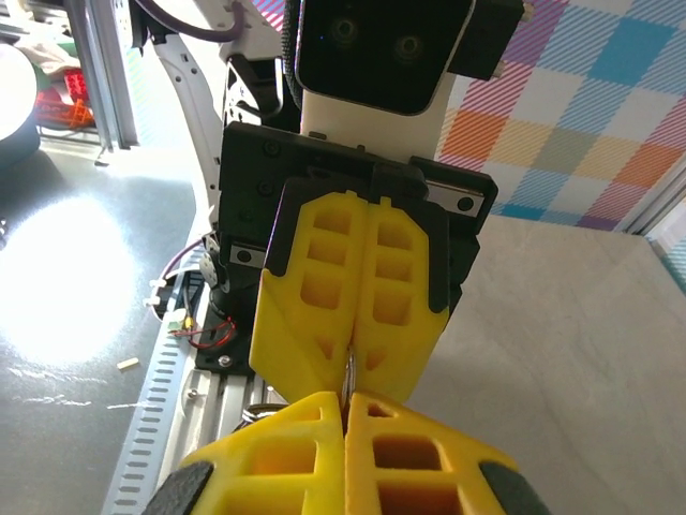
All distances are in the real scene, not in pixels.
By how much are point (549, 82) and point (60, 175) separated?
77.1cm

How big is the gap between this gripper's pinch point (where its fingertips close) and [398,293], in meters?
0.034

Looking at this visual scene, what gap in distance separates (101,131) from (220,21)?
49.3 centimetres

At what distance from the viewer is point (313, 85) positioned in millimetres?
131

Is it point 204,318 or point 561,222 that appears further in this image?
point 561,222

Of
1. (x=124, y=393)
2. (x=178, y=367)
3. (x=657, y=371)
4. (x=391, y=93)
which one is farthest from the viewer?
(x=657, y=371)

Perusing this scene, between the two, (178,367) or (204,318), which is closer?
(178,367)

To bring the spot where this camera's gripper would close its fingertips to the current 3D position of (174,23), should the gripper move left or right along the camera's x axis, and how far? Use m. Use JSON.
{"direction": "left", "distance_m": 0.122}

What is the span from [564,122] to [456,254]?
2.239 feet

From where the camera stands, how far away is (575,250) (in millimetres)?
761

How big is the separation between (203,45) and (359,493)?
341mm

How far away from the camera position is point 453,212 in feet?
0.524

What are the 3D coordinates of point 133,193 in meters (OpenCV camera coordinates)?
(-0.313, -0.100, 0.642)

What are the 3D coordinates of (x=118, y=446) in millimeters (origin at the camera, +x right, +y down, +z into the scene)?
(-216, 185, 411)

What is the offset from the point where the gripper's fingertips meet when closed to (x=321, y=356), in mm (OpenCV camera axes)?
(-5, -12, 5)

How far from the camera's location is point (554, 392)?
55.0cm

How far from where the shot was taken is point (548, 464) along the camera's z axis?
19.01 inches

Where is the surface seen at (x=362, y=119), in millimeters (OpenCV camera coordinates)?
(9, -50, 150)

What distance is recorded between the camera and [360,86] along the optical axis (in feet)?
0.418

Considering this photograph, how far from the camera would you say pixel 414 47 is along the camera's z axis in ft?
0.378

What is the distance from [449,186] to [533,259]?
0.639 metres

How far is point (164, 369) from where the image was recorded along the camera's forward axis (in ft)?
1.549

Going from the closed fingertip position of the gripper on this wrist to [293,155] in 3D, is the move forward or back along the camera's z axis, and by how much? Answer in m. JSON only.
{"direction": "forward", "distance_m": 0.048}

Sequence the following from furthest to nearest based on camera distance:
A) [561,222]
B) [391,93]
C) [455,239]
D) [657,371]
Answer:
[561,222] > [657,371] > [455,239] > [391,93]

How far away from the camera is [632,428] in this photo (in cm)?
53.5

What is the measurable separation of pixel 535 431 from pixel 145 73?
0.737m

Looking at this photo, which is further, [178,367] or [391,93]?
[178,367]
